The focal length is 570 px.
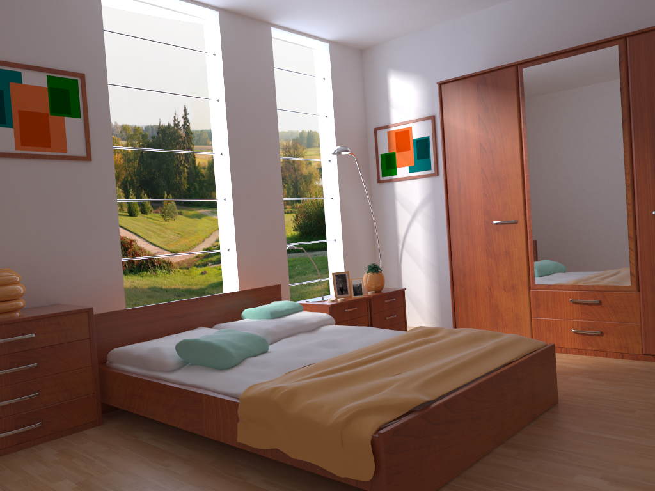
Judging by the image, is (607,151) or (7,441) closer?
(7,441)

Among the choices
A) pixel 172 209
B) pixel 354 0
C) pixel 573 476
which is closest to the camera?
pixel 573 476

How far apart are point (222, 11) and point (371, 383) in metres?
3.09

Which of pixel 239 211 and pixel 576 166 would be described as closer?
pixel 576 166

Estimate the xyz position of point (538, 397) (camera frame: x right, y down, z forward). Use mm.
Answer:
(982, 711, 2643)

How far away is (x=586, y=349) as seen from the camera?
3702mm

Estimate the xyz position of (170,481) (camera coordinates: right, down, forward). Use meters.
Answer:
(-0.61, 0.92, 2.22)

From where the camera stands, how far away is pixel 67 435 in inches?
111

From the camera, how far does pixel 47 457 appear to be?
2.56 meters

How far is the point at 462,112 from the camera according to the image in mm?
4171

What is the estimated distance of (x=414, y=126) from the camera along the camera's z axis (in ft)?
16.4

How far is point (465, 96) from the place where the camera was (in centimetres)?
415

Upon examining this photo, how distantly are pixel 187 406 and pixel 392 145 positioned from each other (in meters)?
3.35

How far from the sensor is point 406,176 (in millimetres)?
5082

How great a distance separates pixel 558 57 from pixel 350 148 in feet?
6.52

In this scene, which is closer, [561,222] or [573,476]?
[573,476]

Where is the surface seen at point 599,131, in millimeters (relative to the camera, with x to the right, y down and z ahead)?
(1702, -714, 3547)

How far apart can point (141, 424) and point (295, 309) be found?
1213 mm

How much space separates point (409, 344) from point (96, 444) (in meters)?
1.56

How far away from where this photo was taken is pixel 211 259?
6.33 m

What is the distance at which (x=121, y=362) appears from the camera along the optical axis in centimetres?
300

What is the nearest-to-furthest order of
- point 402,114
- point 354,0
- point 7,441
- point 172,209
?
1. point 7,441
2. point 354,0
3. point 402,114
4. point 172,209

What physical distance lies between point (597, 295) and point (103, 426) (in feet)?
9.96
